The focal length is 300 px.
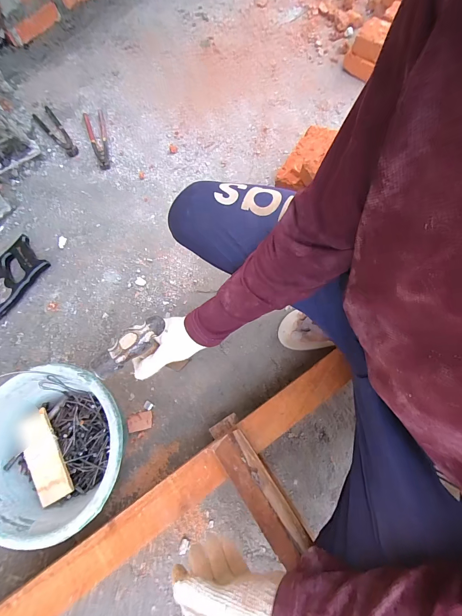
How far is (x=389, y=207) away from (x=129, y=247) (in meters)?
0.678

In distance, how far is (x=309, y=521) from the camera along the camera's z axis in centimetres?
57.5

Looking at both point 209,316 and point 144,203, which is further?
point 144,203

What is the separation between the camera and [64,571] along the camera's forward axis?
447 millimetres

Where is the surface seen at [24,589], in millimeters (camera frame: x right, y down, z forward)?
(-309, 420, 446)

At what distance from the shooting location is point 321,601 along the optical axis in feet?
0.955

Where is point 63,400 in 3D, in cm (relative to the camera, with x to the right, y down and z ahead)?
(-32.8, 18.2, 58.5)

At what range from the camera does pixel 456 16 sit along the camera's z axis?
0.131 m

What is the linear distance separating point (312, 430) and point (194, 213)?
0.488m

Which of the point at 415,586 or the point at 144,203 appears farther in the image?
the point at 144,203

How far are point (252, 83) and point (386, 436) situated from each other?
1036 millimetres

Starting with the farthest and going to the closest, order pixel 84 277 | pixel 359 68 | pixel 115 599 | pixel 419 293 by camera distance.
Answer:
pixel 359 68 → pixel 84 277 → pixel 115 599 → pixel 419 293

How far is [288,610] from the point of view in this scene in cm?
28.6

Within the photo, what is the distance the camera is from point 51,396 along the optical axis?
1.907 ft

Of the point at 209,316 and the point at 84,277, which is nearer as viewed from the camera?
the point at 209,316

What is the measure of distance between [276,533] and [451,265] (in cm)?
44.5

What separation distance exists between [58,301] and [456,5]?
31.93 inches

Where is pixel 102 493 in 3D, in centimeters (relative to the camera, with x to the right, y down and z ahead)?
(-19.7, 28.6, 45.9)

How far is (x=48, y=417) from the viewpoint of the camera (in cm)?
56.7

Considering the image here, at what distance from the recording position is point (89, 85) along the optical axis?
0.956 m

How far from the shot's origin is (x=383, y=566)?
30.9cm

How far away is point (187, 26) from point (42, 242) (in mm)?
893

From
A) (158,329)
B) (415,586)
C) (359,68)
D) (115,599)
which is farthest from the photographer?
(359,68)
